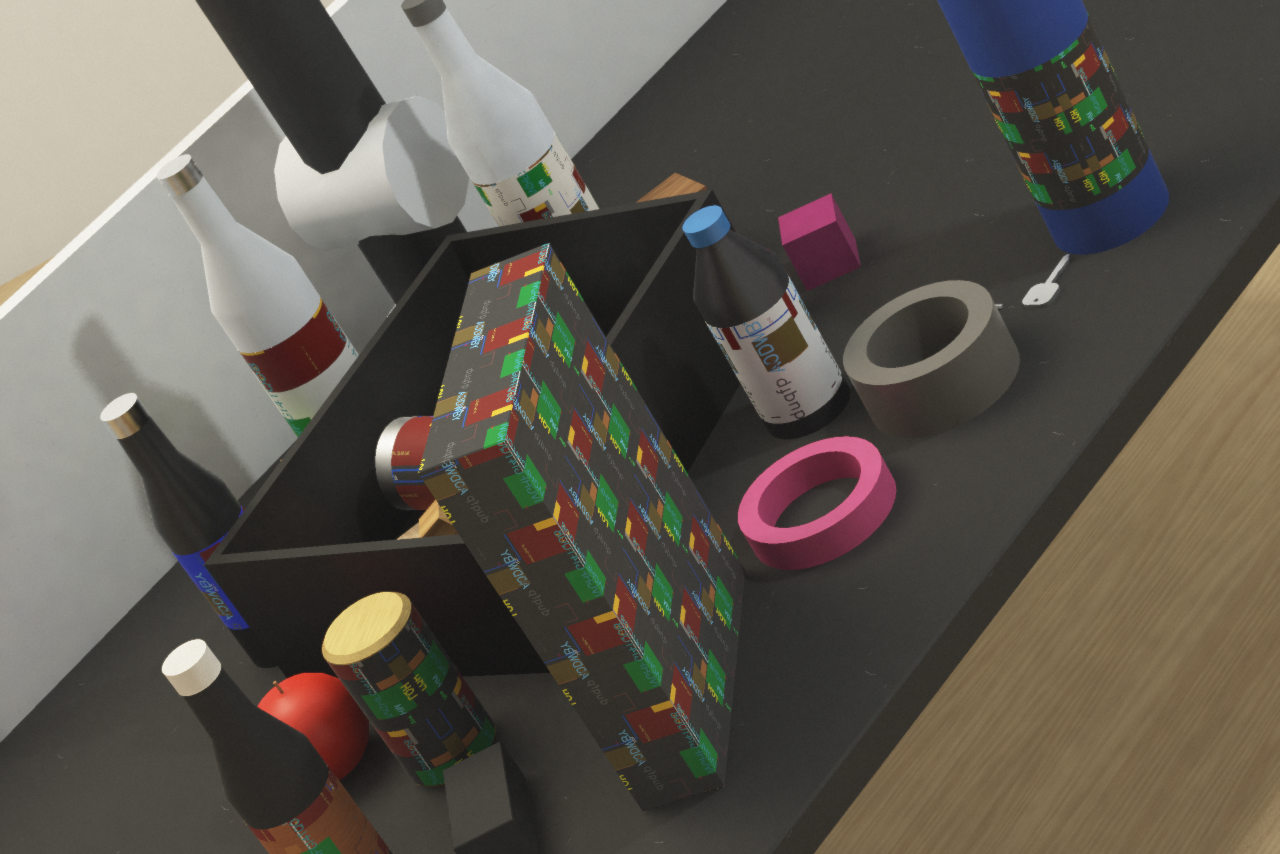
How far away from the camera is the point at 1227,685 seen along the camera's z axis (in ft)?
8.206

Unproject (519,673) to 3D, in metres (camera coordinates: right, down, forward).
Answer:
(-0.082, 0.168, 1.861)

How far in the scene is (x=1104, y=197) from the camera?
6.252 feet

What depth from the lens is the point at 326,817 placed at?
1.650 m

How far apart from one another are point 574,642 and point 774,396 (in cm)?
36.4

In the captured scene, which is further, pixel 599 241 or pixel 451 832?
pixel 599 241

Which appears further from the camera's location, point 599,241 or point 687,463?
point 599,241

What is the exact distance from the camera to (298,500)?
6.567ft

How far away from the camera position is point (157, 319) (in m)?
2.211

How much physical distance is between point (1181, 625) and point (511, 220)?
0.834m

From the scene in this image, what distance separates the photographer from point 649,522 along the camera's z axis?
66.61 inches

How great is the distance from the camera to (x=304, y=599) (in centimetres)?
191.0

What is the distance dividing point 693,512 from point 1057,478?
0.234 m

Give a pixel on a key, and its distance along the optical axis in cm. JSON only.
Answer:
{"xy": [1046, 289], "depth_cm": 192.0}

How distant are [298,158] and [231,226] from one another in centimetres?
14.7

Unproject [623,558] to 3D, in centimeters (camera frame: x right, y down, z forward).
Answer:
(-1.0, 7.8, 163.1)

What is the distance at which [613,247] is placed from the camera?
2090mm
